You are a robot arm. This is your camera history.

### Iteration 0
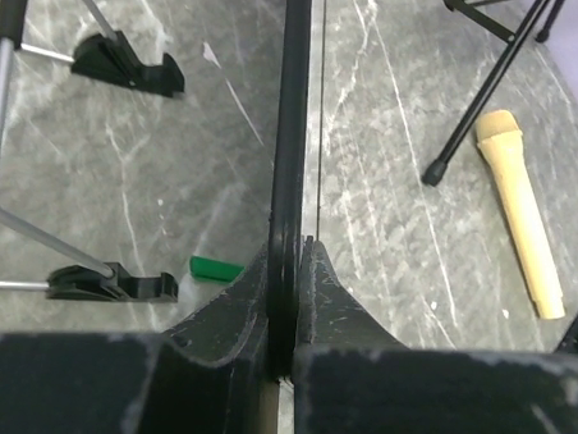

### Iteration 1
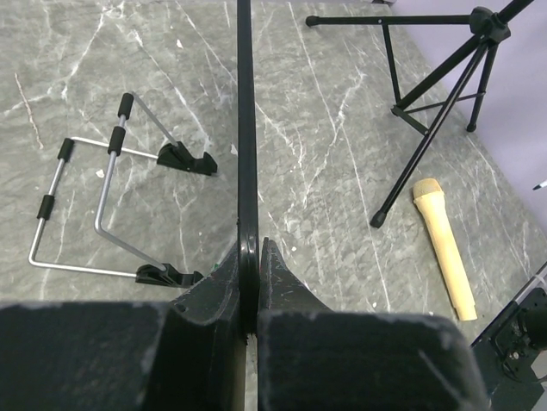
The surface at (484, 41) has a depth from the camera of 46.9 centimeters.
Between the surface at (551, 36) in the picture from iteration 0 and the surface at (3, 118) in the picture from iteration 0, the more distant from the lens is the surface at (551, 36) in the picture from iteration 0.
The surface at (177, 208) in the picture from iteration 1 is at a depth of 41.4 centimeters.
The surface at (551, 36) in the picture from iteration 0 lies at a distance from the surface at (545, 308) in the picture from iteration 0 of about 49.4 centimeters.
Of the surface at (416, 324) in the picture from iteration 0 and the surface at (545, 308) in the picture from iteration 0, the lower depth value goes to the surface at (416, 324) in the picture from iteration 0.
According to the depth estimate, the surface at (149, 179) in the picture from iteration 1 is 41.3 centimeters from the camera.
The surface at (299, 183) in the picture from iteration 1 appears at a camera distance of 50.7 centimeters.
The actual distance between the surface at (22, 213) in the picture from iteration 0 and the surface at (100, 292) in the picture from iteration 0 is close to 6.9 centimeters.
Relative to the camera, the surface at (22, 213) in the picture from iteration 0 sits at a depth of 29.9 centimeters.
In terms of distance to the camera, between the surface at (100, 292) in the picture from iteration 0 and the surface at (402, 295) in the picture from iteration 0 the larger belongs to the surface at (402, 295) in the picture from iteration 0.
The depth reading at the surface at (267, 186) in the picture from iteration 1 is 48.1 centimeters.
